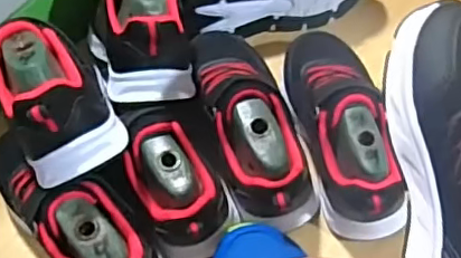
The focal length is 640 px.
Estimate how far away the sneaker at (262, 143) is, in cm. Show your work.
Edges: (223, 32), (285, 232)
Actual span parallel to the image plane ≈ 16.1 cm
Span in pixels = sqrt((285 - 223)^2 + (232 - 32)^2) = 209 px
Depth = focal length * actual span / span in pixels = 640 * 16.1 / 209 = 49.3 cm
